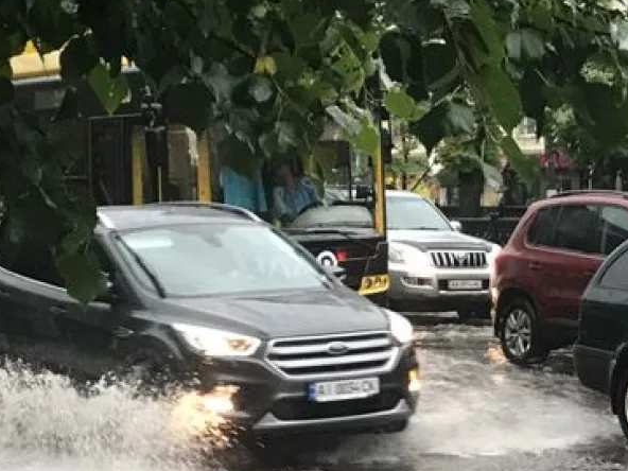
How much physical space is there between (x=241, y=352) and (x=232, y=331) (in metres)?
0.17

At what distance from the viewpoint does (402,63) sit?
345 cm

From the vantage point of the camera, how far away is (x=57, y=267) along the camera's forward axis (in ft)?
13.6

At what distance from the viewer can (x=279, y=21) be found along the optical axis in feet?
14.4

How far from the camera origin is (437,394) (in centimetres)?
1430

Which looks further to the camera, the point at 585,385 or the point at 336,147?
the point at 585,385

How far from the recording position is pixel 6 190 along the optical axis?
170 inches

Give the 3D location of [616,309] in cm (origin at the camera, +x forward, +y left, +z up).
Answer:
(1184, -224, -54)

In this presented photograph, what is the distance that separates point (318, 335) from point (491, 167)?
23.7 ft

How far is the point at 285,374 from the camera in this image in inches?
411

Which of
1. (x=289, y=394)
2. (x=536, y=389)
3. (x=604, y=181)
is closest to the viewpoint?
(x=289, y=394)

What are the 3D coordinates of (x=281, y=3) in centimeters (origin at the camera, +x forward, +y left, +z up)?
(431, 8, 61)

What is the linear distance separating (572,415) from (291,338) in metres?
3.50

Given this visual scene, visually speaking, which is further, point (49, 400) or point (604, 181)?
point (604, 181)

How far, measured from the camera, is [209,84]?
4.11m

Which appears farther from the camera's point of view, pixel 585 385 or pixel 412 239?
pixel 412 239

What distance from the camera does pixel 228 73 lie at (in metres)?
4.21

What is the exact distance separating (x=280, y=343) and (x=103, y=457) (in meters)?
1.40

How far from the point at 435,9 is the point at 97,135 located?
12988mm

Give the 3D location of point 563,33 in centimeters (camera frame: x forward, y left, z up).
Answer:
(370, -57, 47)

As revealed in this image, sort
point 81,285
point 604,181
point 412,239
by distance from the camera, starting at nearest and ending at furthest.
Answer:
point 81,285 < point 412,239 < point 604,181

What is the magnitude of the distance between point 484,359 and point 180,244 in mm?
6367

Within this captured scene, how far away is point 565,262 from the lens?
1627cm
